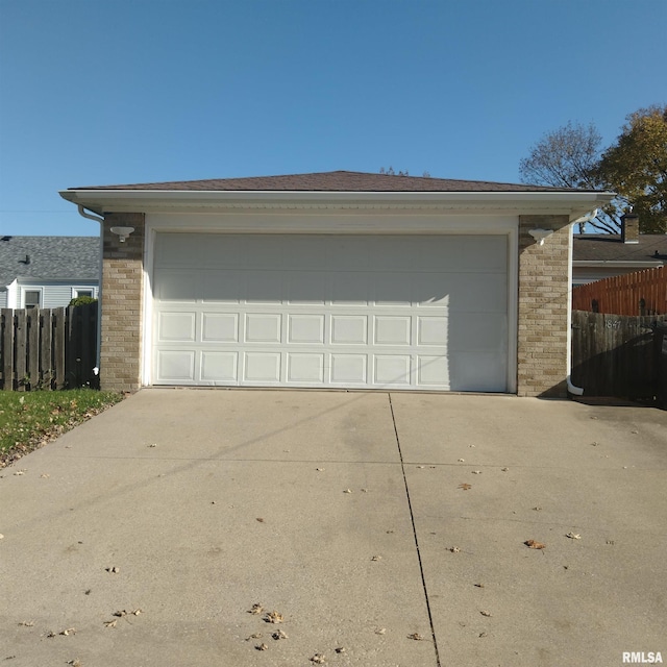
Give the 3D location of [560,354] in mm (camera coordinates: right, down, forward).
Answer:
(3250, 306, 8430)

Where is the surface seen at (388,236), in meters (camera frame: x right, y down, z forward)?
(0.82, -1.46, 8.83)

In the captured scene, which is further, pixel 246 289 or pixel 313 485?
pixel 246 289

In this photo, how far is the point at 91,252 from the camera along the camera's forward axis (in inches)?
1171

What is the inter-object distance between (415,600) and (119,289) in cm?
691

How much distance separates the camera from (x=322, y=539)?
3.85 metres

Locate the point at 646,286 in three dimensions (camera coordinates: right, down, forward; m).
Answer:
(5.76, -0.87, 10.80)

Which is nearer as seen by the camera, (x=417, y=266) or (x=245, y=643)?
(x=245, y=643)

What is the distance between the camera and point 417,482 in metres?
4.92

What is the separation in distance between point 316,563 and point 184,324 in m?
6.00

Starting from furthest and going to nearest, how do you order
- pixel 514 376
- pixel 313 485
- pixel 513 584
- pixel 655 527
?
pixel 514 376
pixel 313 485
pixel 655 527
pixel 513 584

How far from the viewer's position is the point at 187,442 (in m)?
6.04

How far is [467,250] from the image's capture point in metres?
8.77

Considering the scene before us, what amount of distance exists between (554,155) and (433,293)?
1153 inches

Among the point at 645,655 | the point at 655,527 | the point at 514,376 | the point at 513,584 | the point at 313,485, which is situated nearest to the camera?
the point at 645,655

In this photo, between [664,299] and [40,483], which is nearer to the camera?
[40,483]

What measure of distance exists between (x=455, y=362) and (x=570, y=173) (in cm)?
2929

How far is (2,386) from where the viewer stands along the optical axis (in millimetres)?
8984

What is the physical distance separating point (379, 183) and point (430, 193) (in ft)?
4.68

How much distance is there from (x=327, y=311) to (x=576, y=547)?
18.3ft

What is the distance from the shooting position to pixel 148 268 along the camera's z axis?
8.80 meters

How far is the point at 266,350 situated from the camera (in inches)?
348

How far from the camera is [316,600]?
3.11 m
